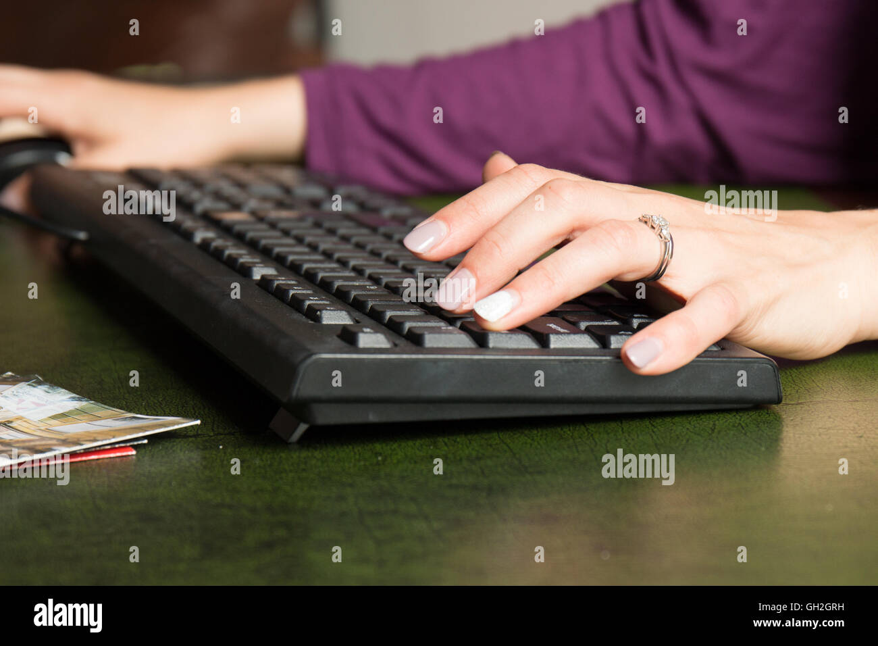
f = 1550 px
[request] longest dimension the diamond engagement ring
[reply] 2.0 centimeters
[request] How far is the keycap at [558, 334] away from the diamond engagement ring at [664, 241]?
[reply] 6.9 centimeters
